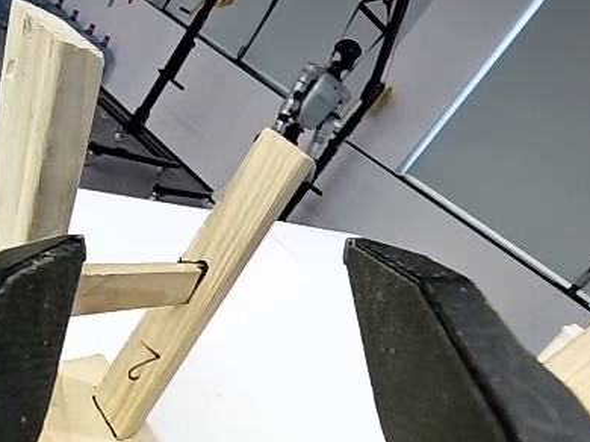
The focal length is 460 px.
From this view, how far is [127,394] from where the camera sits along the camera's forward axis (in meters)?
0.281

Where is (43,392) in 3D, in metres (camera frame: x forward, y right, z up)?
(0.078, -0.045, -0.031)

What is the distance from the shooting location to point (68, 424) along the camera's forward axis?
26.7 centimetres

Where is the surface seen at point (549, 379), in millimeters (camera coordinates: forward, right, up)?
(67, 33, -21)

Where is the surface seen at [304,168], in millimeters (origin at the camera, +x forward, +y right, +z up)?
(268, 5, 30)

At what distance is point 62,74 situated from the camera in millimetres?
141

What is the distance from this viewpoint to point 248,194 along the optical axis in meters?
0.267

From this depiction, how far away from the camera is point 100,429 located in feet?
0.918

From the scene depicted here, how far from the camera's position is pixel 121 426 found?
0.920 feet

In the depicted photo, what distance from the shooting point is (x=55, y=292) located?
80 millimetres

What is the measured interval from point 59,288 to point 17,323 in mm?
17

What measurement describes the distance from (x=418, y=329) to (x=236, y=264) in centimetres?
20.3

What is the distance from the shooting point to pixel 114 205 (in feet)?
1.979

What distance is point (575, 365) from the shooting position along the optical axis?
23.8cm
